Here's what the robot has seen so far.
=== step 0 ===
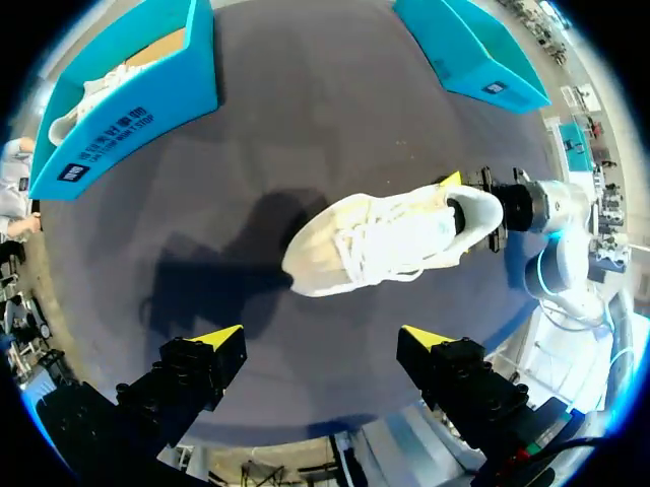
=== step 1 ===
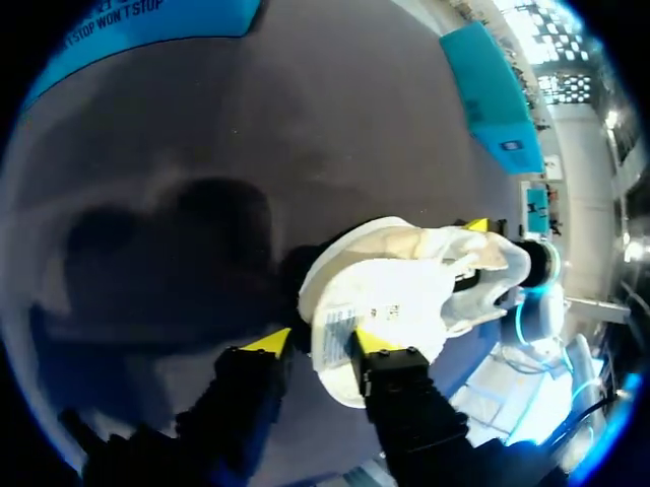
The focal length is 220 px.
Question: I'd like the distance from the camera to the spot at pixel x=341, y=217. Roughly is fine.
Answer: 180 mm.

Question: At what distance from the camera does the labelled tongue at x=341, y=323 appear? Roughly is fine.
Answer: 114 mm.

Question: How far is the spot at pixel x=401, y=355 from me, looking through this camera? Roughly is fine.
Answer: 84 mm.

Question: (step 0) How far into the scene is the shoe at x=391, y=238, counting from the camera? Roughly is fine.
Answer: 206 mm.

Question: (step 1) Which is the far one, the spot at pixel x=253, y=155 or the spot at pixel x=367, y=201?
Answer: The spot at pixel x=367, y=201.

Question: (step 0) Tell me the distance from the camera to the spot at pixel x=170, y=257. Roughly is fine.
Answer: 249 mm.

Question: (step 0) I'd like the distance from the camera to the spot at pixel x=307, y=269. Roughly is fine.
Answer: 222 mm.

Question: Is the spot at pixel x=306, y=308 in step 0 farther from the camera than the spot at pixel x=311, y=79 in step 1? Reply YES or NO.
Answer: YES.

